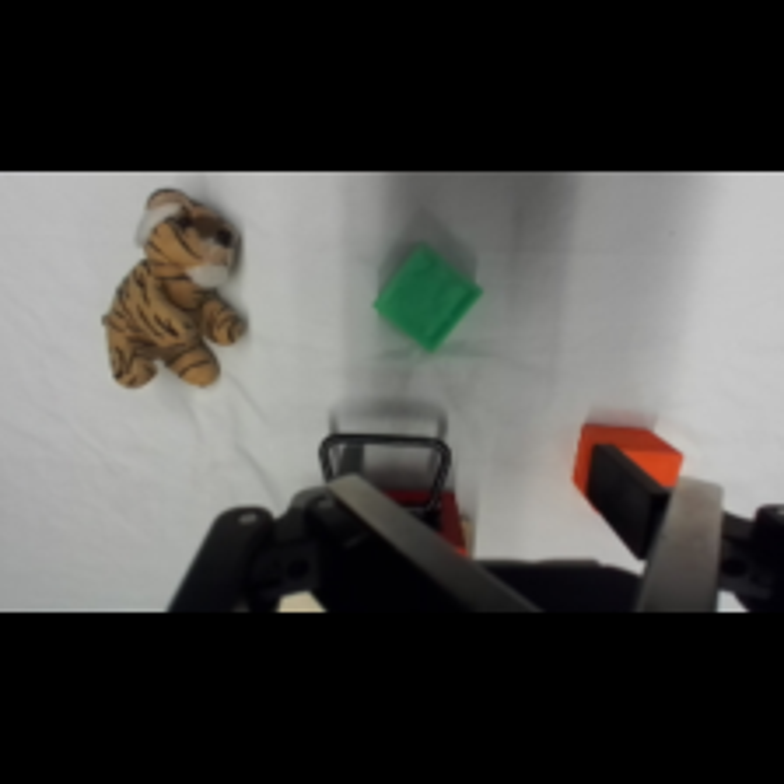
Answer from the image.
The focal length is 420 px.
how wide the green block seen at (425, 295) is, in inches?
About 2.2 in, judging by the image.
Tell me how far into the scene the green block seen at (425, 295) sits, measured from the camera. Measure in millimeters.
309 mm.
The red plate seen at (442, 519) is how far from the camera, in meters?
The red plate seen at (442, 519) sits about 0.338 m away.
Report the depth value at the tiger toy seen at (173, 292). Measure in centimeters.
Looks like 30.5 cm.
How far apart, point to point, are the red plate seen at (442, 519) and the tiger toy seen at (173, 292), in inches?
Just about 10.5 in.
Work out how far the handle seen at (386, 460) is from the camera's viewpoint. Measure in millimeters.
385 mm, roughly.
